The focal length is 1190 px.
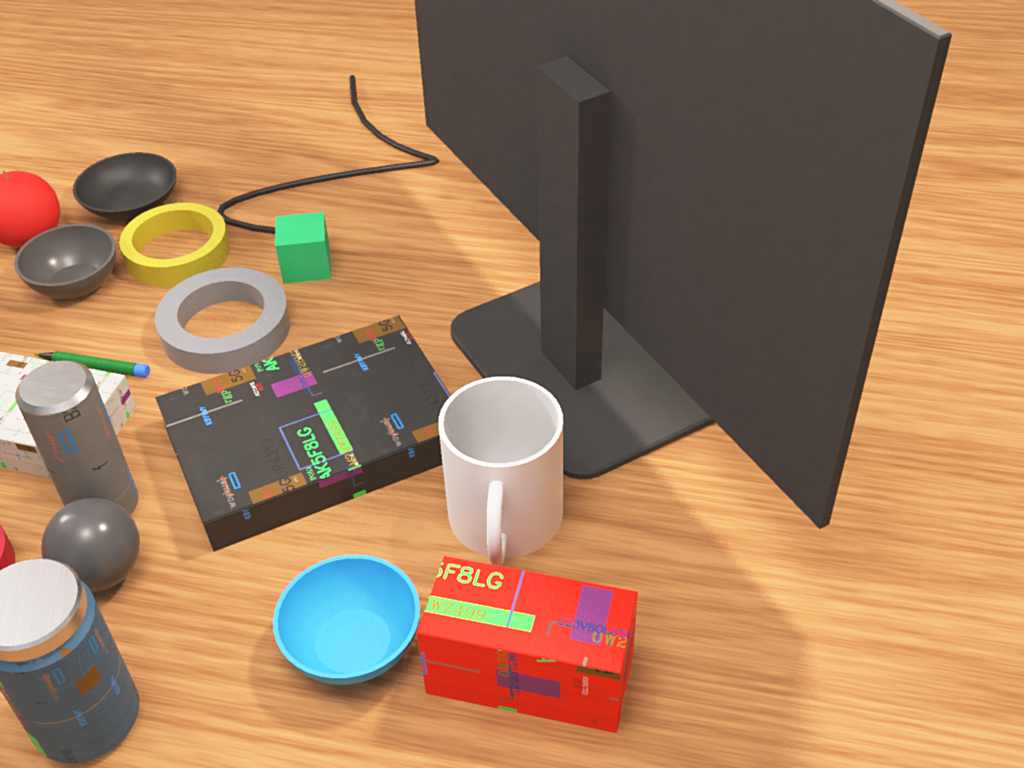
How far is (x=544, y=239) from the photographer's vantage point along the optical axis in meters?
0.920

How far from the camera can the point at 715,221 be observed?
746 mm

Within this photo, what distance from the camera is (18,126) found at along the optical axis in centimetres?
130.8

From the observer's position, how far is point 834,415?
2.332ft

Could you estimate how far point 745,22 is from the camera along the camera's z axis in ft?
2.117

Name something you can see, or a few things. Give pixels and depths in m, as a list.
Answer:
- marker (100, 363): 1.018 m

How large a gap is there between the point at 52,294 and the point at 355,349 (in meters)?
0.298

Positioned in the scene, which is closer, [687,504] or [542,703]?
[542,703]

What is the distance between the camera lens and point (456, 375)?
101.0 cm

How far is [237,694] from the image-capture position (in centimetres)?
79.9

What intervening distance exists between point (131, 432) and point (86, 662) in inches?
11.75

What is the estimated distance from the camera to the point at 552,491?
0.847m

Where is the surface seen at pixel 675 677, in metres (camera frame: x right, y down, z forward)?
(0.109, 0.196, 0.798)

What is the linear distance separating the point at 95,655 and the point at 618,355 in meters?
0.485

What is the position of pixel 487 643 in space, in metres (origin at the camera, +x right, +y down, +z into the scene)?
(-0.015, 0.160, 0.736)

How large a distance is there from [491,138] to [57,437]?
0.424 meters

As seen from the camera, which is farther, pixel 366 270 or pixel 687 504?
pixel 366 270

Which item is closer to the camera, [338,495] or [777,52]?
[777,52]
